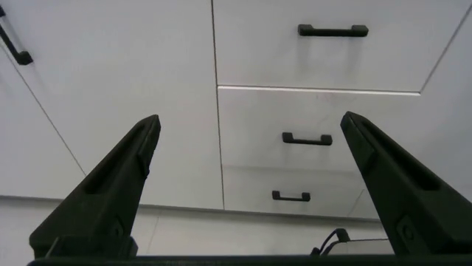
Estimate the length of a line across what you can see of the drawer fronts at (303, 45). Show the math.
Physical size ≈ 36.1 cm
Endpoints: (218, 45), (444, 45)
Size in pixels = 444 - 218 = 226 px
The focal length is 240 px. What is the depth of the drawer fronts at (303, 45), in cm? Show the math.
Depth = focal length × physical size / size in pixels = 240 × 36.1 / 226 = 38.3 cm
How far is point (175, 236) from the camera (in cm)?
72.7
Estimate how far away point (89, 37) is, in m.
0.399
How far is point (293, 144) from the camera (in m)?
0.517
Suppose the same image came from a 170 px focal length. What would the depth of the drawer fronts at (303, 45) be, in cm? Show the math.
Depth = focal length × physical size / size in pixels = 170 × 36.1 / 226 = 27.2 cm
